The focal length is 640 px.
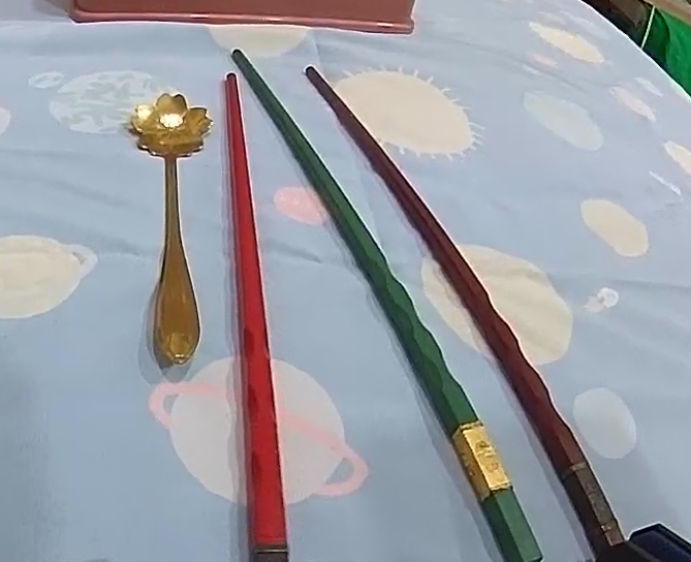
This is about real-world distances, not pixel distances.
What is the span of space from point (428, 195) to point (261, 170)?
6.1cm

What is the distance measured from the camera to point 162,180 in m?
0.20

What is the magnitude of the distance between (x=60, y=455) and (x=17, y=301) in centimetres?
5.0

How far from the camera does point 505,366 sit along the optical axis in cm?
18.4

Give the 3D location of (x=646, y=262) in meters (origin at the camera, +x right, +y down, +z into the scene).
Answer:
(0.128, -0.013, 0.250)

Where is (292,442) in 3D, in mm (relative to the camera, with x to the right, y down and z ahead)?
(-12, 38, 148)

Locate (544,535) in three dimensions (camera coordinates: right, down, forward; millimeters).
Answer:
(54, 62, 149)

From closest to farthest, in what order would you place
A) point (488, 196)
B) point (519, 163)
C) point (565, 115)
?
point (488, 196) → point (519, 163) → point (565, 115)

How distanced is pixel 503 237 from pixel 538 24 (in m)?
0.30

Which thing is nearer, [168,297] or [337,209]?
[168,297]

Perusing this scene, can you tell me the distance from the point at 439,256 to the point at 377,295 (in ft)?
0.11

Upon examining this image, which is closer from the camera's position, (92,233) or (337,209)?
(92,233)

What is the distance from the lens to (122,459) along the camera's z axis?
133 millimetres

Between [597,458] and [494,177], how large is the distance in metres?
0.13

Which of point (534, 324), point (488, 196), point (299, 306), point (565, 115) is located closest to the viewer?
point (299, 306)

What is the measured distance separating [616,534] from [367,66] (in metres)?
0.23

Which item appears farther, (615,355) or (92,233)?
(615,355)

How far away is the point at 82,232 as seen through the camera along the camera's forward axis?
17.9 centimetres

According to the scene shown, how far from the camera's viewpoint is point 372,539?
0.14 m

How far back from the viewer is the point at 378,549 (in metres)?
0.13

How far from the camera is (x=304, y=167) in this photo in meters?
0.23

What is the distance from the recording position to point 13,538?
0.367 ft

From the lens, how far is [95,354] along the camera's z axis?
5.91 inches
